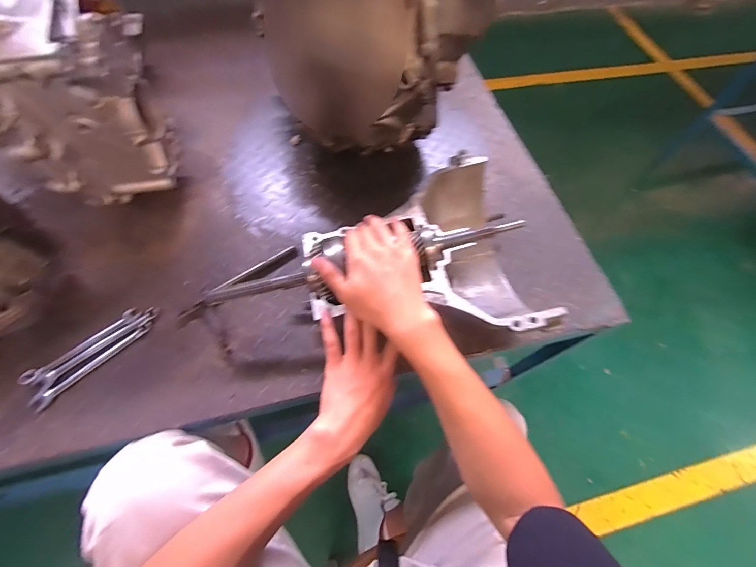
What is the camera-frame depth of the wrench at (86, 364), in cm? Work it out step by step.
Edge pixels: (29, 403), (154, 308)
Real size across the view ≈ 22.7 cm
Size in the image = √((154 − 29)² + (403 − 308)²) = 157 px
Focal length ≈ 350 px
Depth = focal length × real size / size in the image = 350 × 22.7 / 157 = 50.6 cm
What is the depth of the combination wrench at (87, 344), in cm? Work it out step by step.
Edge pixels: (24, 385), (142, 313)
Real size across the view ≈ 20.1 cm
Size in the image = √((142 − 24)² + (385 − 313)²) = 138 px
Depth = focal length × real size / size in the image = 350 × 20.1 / 138 = 51.0 cm
